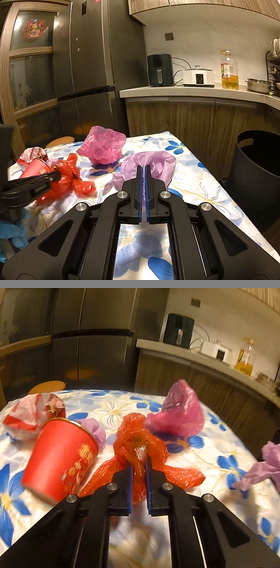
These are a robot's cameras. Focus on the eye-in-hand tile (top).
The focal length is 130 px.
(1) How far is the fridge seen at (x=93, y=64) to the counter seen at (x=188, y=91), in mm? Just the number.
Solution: 645
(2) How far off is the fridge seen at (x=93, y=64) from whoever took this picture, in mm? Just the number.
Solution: 746
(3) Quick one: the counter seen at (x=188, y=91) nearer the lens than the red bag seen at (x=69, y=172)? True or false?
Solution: false
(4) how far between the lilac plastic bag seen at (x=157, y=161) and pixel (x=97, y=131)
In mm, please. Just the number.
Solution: 185
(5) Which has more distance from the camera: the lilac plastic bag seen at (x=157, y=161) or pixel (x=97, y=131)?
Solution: pixel (x=97, y=131)
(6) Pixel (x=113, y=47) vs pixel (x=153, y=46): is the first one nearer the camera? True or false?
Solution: true
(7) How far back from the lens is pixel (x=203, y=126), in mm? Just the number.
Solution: 748
